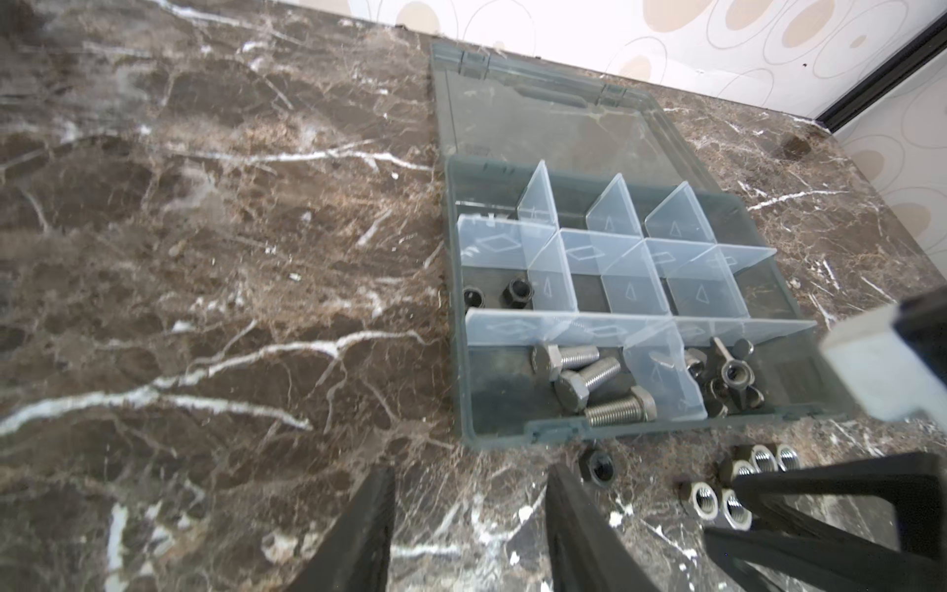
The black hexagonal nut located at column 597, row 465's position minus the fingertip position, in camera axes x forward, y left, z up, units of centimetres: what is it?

(13.7, -8.8, -6.0)

